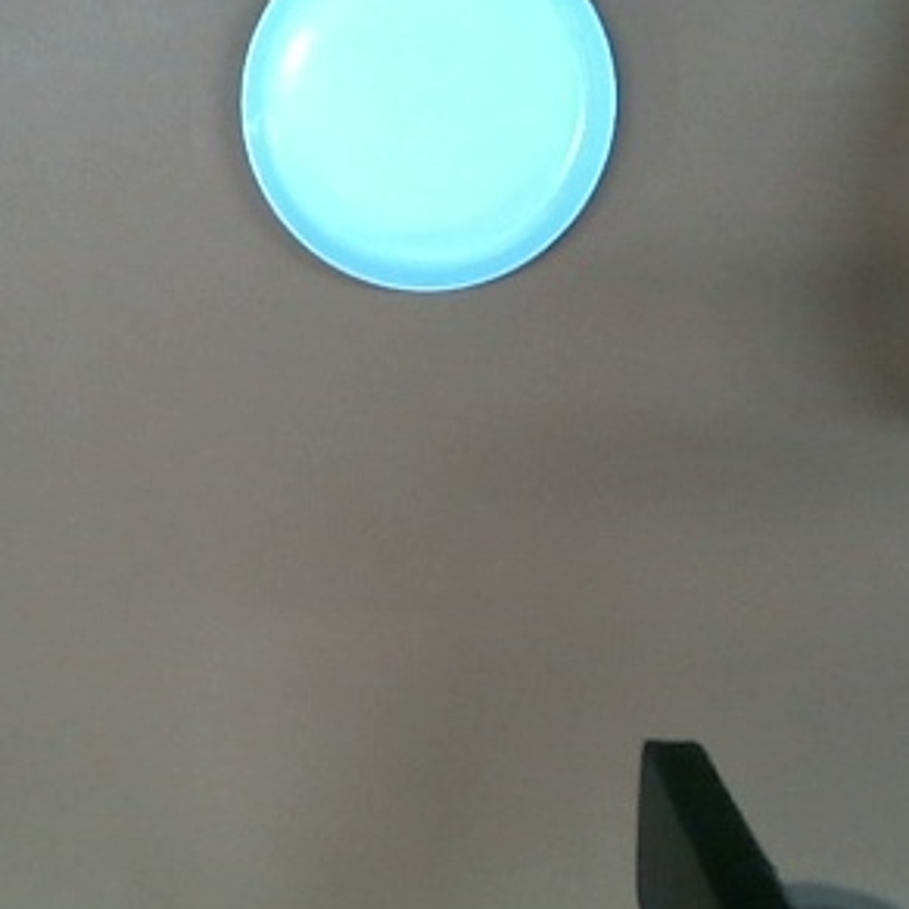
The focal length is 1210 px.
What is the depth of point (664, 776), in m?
0.144
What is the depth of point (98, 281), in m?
0.640
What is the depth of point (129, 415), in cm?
65.4
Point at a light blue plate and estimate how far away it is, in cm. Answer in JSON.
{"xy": [428, 66], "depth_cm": 60.6}
